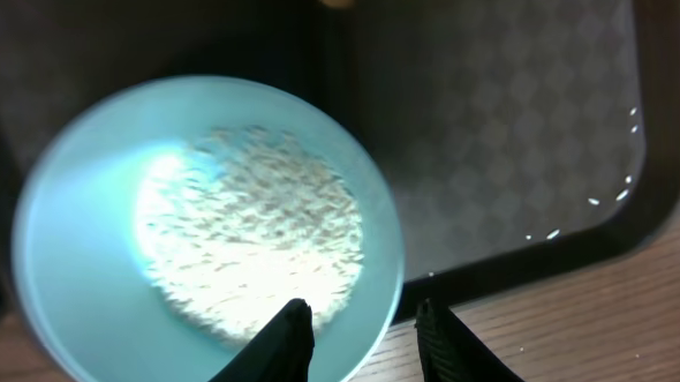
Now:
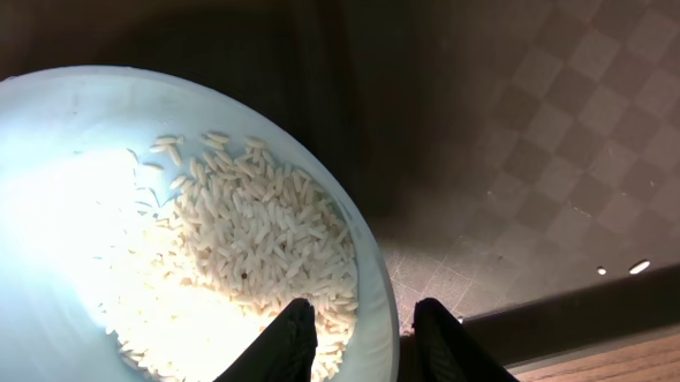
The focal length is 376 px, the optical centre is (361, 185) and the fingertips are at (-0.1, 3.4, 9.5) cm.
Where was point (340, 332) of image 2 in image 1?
[349, 276]
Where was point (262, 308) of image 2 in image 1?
[294, 256]
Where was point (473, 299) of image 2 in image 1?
[440, 258]
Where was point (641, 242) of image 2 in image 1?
[554, 216]
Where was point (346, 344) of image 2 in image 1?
[353, 285]
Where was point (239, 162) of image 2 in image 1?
[274, 150]
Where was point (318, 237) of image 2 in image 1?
[334, 207]
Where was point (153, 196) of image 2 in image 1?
[202, 175]
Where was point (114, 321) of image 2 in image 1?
[163, 277]
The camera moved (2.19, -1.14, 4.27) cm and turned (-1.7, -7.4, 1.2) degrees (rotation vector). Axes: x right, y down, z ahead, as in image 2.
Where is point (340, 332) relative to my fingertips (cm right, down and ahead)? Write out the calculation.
In image 1: (349, 276)
Lens distortion: small
With the camera's turn undone = (349, 276) rotated by (1.7, 7.4, -1.2) degrees = (399, 264)
Shift in y = 264 - 332 = -68 px
Pixels from centre = 264 - 185 = 79 px
Depth = (focal length * move down - pixels from centre * move ahead) / shift = (376 * (-1.14) - 79 * 4.27) / (-68) = (-428.64 - 337.33) / (-68) = -765.97 / (-68) = 11.3 cm
Right of the camera = (x - centre x) * depth / focal length = (340 - 361) * 11.3 / 376 = -0.6 cm
Down from the camera = (y - centre y) * depth / focal length = (332 - 185) * 11.3 / 376 = 4.4 cm
Offset = (right, down, depth) - fingertips = (-0.6, 4.4, 11.3) - (-0.1, 3.4, 9.5) = (-0.5, 1.0, 1.8) cm
Between the fingers? maybe
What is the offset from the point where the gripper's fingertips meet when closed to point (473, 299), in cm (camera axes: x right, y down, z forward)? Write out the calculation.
In image 1: (440, 258)
Lens distortion: small
With the camera's turn undone = (440, 258) rotated by (1.7, 7.4, -1.2) degrees = (493, 247)
Shift in y = 247 - 299 = -52 px
Pixels from centre = 247 - 185 = 62 px
Depth = (focal length * move down - pixels from centre * move ahead) / shift = (376 * (-1.14) - 62 * 4.27) / (-52) = (-428.64 - 264.74) / (-52) = -693.38 / (-52) = 13.3 cm
Right of the camera = (x - centre x) * depth / focal length = (473 - 361) * 13.3 / 376 = 4.0 cm
Down from the camera = (y - centre y) * depth / focal length = (299 - 185) * 13.3 / 376 = 4.0 cm
Offset = (right, down, depth) - fingertips = (4.0, 4.0, 13.3) - (-0.1, 3.4, 9.5) = (4.1, 0.6, 3.8) cm
Between the fingers? no
